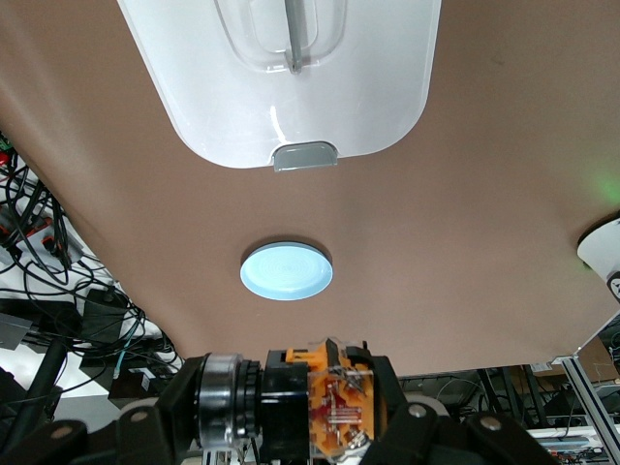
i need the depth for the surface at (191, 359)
5.8 in

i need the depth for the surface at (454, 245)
29.4 in

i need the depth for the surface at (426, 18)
11.3 in

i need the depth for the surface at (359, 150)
14.7 in

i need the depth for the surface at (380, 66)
12.3 in

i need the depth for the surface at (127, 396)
40.2 in

